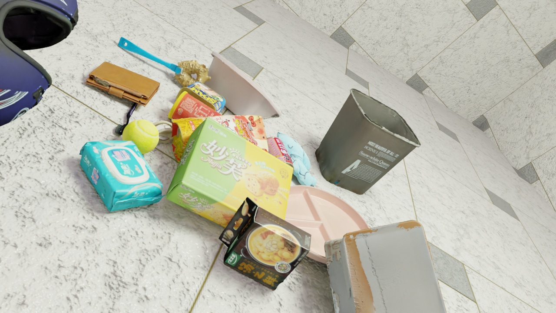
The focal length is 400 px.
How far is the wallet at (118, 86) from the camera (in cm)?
88.2
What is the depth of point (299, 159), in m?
1.006
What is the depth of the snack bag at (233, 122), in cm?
84.0
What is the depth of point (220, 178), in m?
0.702
